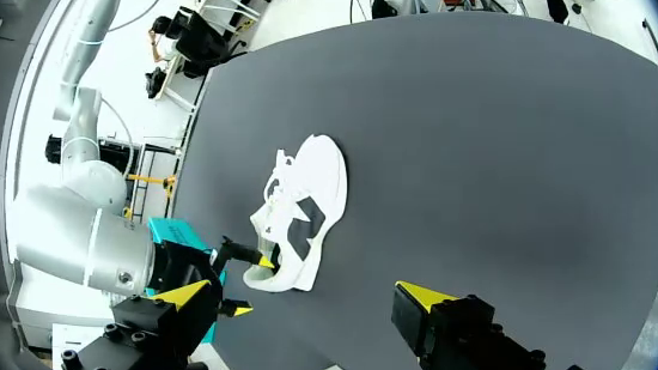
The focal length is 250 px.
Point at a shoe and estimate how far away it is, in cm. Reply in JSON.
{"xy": [304, 205], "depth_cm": 49.4}
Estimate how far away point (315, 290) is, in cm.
44.4
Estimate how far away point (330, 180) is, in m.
0.442
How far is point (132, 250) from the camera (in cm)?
22.5
